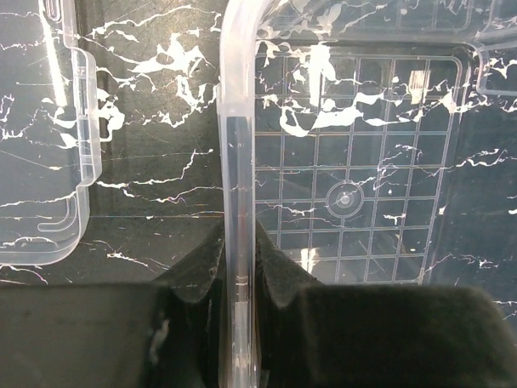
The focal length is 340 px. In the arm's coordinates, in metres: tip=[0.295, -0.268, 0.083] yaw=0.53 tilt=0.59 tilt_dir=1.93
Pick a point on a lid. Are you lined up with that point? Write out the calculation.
Lid: at (40, 128)
Where the gripper would land: (232, 186)
Offset right in the picture ≈ -0.112 m
Offset up in the picture ≈ 0.039 m
Picture right, in the arm's axes = (cos(yaw), sin(yaw)) = (cos(0.53), sin(0.53)) = (0.863, 0.506)
Picture up, in the arm's axes = (-sin(yaw), cos(yaw)) = (-0.506, 0.863)
Move = offset right * picture right + offset up * picture up = -0.112 * (0.863, 0.506) + 0.039 * (-0.506, 0.863) = (-0.116, -0.023) m
Goal = tip + move = (0.295, -0.268) + (-0.116, -0.023) = (0.179, -0.291) m
Distance to move = sqrt((-0.116)^2 + (-0.023)^2) = 0.118 m
Lined up (within 0.02 m)? 0.118 >= 0.02, so no
